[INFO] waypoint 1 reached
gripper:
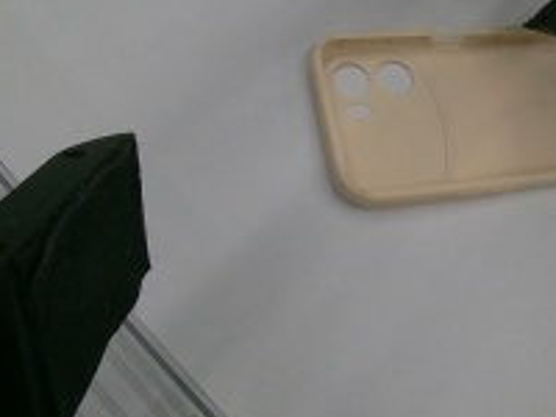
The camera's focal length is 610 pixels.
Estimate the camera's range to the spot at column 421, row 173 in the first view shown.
255 mm
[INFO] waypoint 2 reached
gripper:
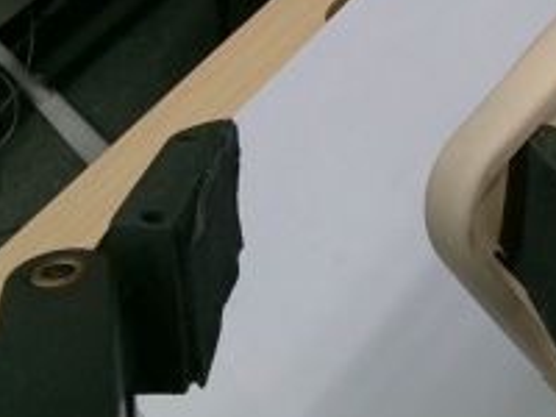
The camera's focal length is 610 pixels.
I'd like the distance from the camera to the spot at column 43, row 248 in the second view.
444 mm
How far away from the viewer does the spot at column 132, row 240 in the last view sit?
78 mm
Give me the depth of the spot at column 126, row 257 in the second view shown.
79 mm
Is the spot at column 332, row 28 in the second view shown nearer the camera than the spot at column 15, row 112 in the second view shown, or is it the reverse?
the spot at column 332, row 28 in the second view shown
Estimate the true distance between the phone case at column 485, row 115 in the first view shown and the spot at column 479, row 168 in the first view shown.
28 mm
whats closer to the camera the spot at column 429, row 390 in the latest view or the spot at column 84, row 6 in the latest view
the spot at column 429, row 390 in the latest view
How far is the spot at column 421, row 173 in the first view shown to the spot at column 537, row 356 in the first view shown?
87 mm
